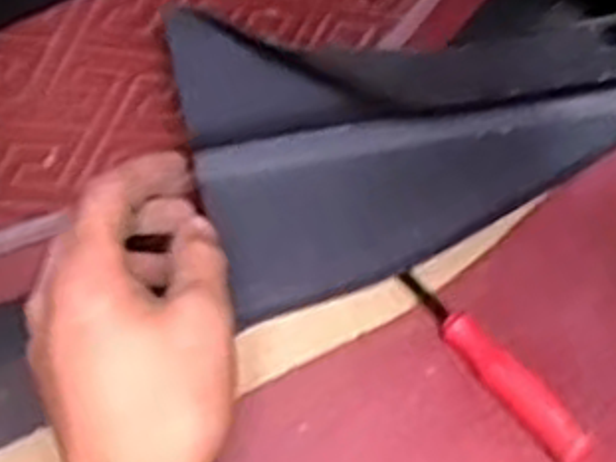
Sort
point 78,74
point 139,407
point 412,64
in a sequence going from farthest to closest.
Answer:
point 78,74, point 412,64, point 139,407

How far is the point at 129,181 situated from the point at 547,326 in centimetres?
23.6

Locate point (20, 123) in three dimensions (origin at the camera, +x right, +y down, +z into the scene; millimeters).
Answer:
(-131, -49, 559)

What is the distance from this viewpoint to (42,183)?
1.902ft

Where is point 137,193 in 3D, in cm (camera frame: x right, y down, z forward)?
(-6.3, -1.4, 45.2)

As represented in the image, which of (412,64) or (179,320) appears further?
(412,64)

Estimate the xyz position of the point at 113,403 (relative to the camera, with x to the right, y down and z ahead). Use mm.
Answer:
(-62, 55, 390)

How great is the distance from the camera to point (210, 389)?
15.91 inches

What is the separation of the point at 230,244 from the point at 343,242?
5.6 cm

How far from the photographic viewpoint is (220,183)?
572 mm

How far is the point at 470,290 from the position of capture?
60.8 cm

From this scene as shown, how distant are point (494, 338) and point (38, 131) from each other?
238 mm

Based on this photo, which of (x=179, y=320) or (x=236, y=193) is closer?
(x=179, y=320)

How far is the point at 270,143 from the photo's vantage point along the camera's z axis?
0.56m

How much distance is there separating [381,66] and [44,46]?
0.504 ft

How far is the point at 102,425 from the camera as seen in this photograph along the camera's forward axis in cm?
38.9

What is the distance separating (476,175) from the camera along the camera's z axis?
23.37 inches

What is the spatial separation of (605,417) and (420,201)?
5.29 inches

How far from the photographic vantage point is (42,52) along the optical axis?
550 millimetres

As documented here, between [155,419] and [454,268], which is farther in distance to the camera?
[454,268]

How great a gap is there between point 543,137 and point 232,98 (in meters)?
0.15

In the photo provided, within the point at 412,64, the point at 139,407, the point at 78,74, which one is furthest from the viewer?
the point at 78,74

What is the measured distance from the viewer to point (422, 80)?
1.713 feet
